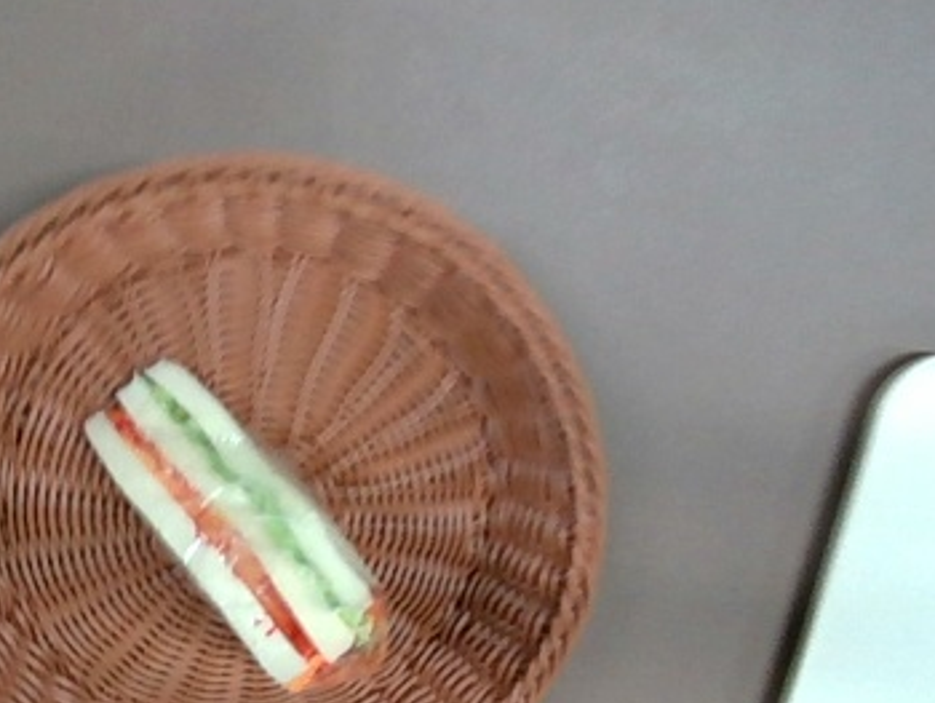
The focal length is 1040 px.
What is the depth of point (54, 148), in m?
0.417
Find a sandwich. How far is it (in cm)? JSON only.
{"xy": [236, 522], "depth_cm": 37.6}
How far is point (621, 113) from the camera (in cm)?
44.3
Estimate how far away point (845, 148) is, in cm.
46.0
